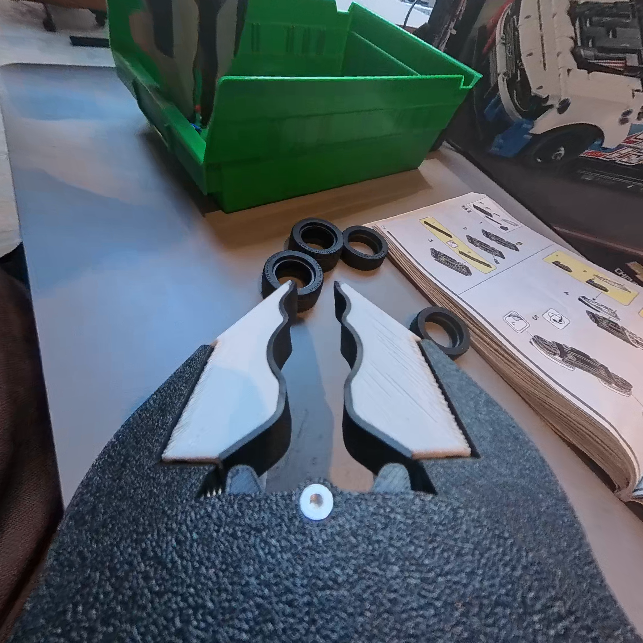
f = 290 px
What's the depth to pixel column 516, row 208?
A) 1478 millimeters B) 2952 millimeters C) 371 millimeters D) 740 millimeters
C
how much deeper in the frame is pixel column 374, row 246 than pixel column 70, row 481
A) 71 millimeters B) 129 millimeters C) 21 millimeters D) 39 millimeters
B
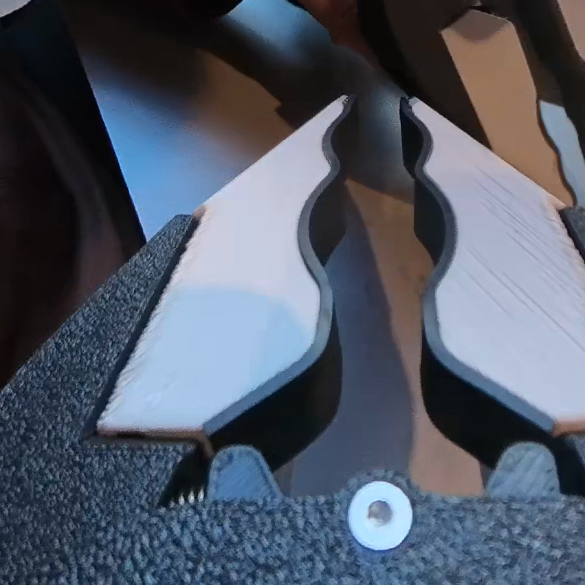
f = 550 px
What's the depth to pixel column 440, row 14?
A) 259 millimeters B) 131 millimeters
B
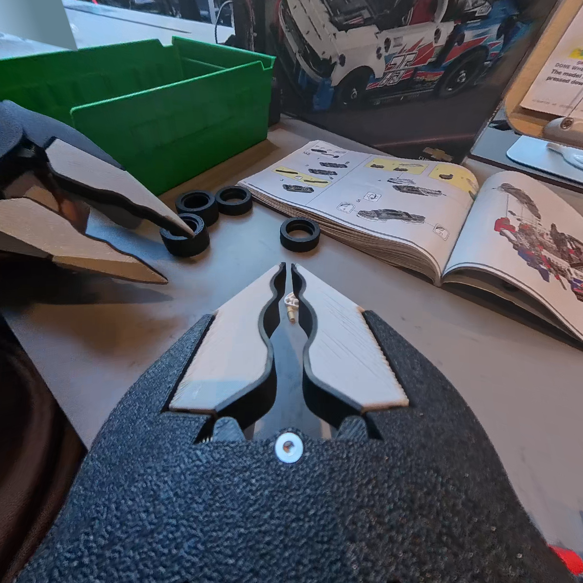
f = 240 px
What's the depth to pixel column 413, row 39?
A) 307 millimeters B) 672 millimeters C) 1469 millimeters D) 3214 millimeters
A
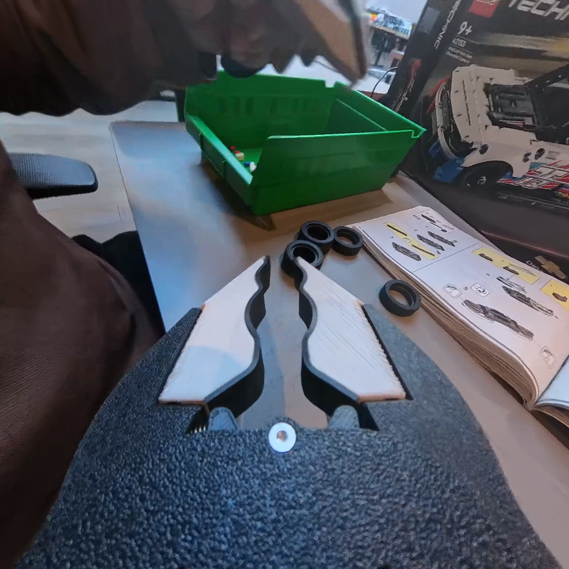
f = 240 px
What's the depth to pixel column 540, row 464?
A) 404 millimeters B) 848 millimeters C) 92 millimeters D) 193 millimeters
D
